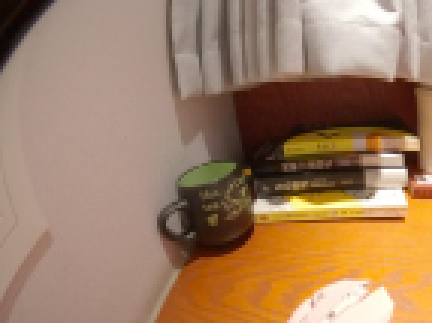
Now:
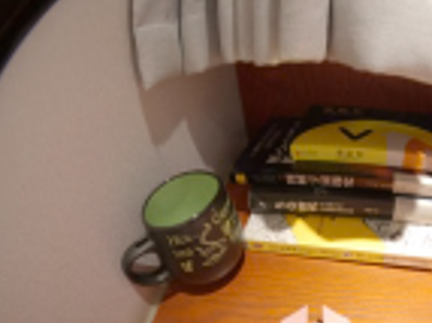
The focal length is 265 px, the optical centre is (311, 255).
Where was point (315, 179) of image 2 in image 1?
[304, 165]
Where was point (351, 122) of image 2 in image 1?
[325, 129]
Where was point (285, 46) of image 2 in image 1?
[281, 69]
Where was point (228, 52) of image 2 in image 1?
[238, 77]
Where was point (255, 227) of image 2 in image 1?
[261, 206]
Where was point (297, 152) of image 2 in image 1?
[288, 149]
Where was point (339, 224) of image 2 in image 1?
[326, 196]
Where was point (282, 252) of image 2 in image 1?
[283, 219]
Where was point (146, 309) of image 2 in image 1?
[171, 271]
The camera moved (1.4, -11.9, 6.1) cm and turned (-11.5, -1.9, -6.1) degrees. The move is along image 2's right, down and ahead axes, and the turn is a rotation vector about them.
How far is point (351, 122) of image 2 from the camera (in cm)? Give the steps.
In image 1: (325, 129)
Lens distortion: too large to triangulate
Depth ≈ 30.6 cm
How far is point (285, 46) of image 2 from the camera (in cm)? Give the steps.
In image 1: (281, 69)
Lens distortion: too large to triangulate
Depth ≈ 12.4 cm
